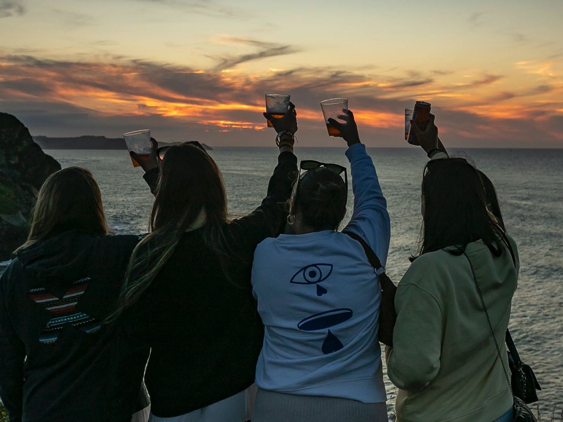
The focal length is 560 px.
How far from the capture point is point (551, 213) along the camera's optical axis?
192ft

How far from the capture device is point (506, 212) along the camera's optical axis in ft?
189

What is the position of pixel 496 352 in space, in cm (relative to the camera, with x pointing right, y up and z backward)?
(102, -67, -269)

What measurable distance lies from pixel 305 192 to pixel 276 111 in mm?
1149

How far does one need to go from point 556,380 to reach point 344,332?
53.3 ft

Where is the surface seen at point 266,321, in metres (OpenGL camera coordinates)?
(-0.07, -0.50, -2.55)

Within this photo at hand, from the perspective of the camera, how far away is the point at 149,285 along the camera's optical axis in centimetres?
263

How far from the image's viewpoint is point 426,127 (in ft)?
11.0

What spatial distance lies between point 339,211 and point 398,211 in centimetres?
5392

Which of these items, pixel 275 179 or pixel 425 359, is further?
pixel 275 179

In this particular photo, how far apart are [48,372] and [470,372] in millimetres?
2086

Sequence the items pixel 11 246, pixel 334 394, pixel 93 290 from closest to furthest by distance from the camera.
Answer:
pixel 334 394
pixel 93 290
pixel 11 246

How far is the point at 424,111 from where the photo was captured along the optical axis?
338cm

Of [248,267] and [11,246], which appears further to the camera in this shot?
[11,246]

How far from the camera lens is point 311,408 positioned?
240 centimetres

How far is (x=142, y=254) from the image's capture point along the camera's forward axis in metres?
2.66

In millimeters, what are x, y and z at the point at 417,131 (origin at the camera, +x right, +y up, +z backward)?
(820, 482, -3385)

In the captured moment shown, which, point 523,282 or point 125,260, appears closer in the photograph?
point 125,260

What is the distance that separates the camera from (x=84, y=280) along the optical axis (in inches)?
111

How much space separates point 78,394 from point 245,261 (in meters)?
1.12

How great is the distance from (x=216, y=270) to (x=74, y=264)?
0.72m

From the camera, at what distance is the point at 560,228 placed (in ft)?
158

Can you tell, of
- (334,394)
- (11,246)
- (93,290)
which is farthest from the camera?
(11,246)
